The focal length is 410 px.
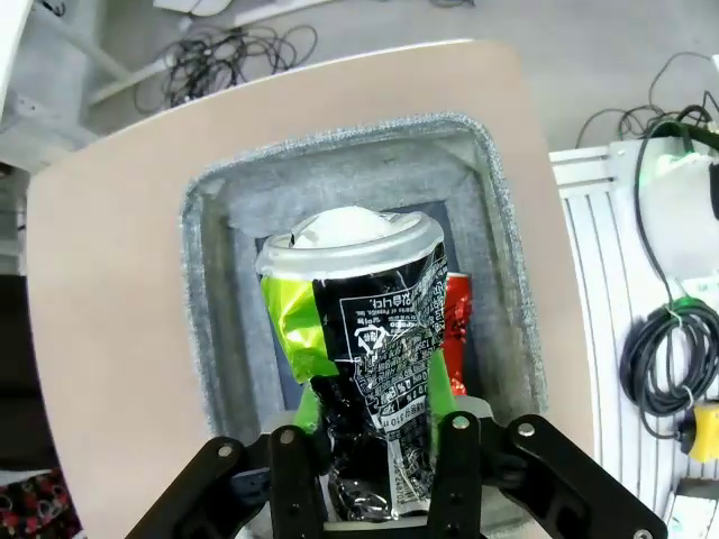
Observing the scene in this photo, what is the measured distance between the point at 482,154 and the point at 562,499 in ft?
0.746

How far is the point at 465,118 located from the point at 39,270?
1.598ft

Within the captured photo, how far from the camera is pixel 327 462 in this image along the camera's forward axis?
0.113 m

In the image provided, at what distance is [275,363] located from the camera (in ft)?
1.069

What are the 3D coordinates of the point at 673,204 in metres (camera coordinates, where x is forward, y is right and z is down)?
(0.347, 0.343, -0.077)

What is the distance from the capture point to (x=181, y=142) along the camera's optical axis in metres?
0.367

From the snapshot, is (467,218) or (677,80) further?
(677,80)

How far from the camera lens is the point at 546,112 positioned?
1082 mm

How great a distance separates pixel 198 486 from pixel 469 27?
1.412 m

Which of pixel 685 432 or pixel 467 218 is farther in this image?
pixel 685 432

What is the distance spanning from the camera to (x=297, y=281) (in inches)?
4.10

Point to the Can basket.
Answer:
[208,338]

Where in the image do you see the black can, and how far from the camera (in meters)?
[360, 338], 0.108 meters

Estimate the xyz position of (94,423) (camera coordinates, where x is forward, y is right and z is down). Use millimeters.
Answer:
(362, -292, 164)

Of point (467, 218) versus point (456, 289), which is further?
point (467, 218)

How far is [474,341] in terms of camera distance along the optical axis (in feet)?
1.007

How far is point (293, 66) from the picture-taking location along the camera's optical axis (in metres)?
1.213

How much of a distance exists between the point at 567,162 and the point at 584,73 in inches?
36.90

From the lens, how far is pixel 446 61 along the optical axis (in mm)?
336
